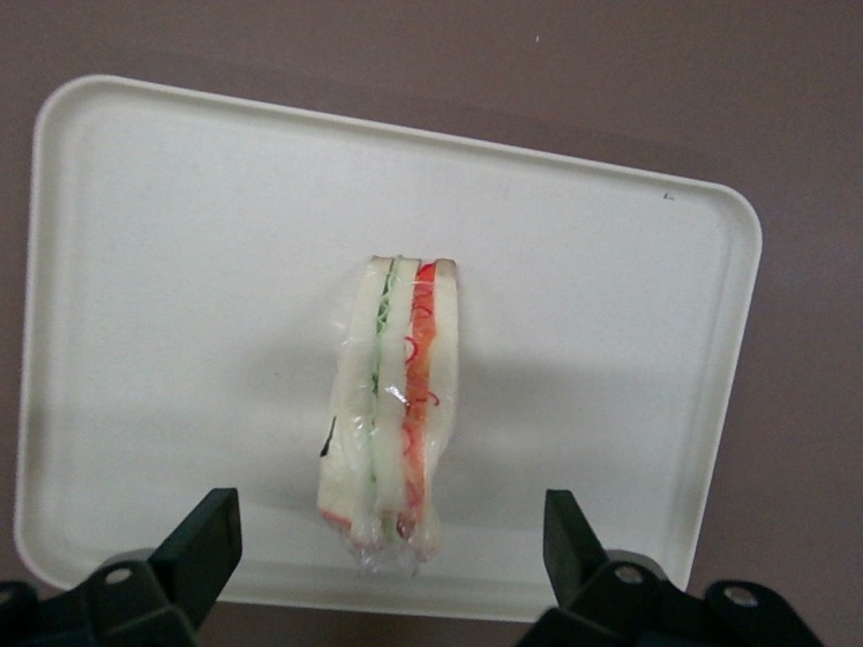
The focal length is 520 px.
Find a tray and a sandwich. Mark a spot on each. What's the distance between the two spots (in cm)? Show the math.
Tray: pixel (162, 270), depth ≈ 27.0 cm
Sandwich: pixel (394, 405), depth ≈ 21.7 cm
Offset across the image ≈ 13.9 cm
Depth offset = 27.0 - 21.7 = 5.3 cm
Total distance = sqrt(offset across the image^2 + depth offset^2) = sqrt(13.9^2 + 5.3^2) = 14.9 cm
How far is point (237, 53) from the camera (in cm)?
26.2
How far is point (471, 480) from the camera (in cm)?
30.2
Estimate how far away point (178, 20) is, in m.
0.258
